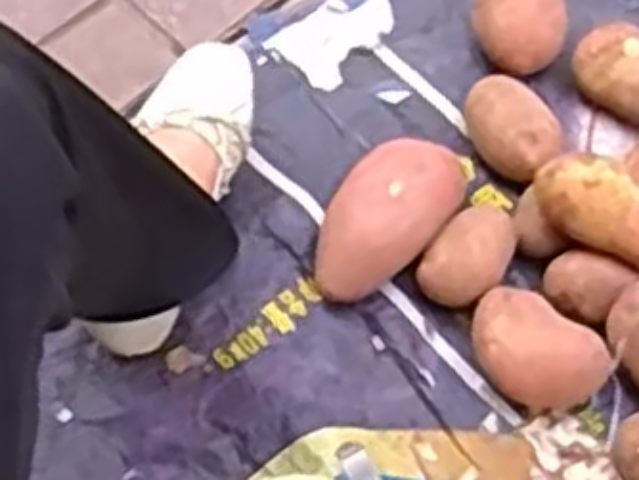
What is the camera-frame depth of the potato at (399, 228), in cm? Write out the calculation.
Edges: (449, 148), (323, 296)
True size across the view ≈ 14.3 cm
Size in the image = √((449 − 323)² + (296 − 148)²) = 194 px
Focal length ≈ 1270 px
Depth = focal length × true size ÷ size in the image = 1270 × 14.3 ÷ 194 = 93.6 cm
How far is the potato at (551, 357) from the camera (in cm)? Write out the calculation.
Edges: (472, 312), (596, 394)
True size across the view ≈ 10.5 cm
Size in the image = √((596 − 472)² + (394 − 312)²) = 149 px
Depth = focal length × true size ÷ size in the image = 1270 × 10.5 ÷ 149 = 89.5 cm
